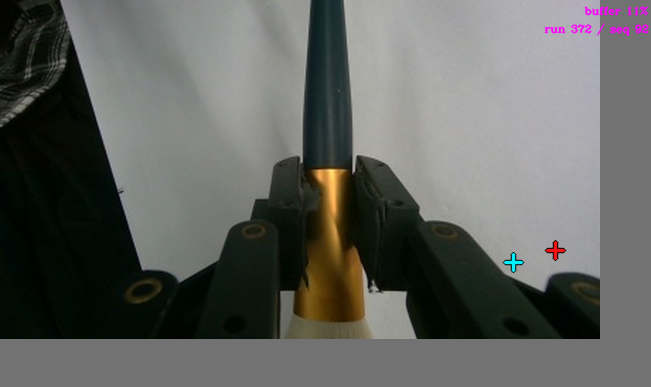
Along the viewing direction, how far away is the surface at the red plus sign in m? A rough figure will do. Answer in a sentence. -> The z-distance from the camera to the surface at the red plus sign is 0.16 metres.
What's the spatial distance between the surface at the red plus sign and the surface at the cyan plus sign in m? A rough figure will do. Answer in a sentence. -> distance from the surface at the red plus sign to the surface at the cyan plus sign is roughly 0.02 metres
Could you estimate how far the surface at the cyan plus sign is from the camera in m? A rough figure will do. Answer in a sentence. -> From where the picture was taken, the surface at the cyan plus sign is about 0.16 metres away.
